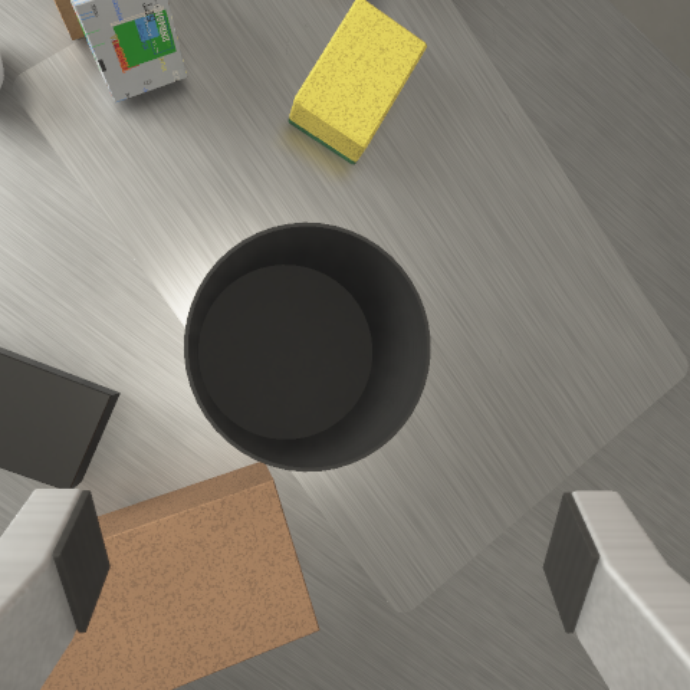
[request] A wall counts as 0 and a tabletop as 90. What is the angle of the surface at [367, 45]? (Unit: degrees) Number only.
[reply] 90
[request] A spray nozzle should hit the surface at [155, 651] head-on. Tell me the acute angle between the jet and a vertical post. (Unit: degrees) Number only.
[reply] 0
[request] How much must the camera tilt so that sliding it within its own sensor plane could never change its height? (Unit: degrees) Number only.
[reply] 12
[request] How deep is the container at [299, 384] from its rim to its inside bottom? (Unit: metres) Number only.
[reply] 0.113
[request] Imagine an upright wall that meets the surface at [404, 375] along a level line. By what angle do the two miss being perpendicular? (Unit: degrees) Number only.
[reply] 89
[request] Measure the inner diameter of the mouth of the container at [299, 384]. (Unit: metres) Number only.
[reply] 0.128
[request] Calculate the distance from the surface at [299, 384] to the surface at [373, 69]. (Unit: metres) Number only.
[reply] 0.222
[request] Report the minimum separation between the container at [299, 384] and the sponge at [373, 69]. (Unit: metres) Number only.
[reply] 0.081
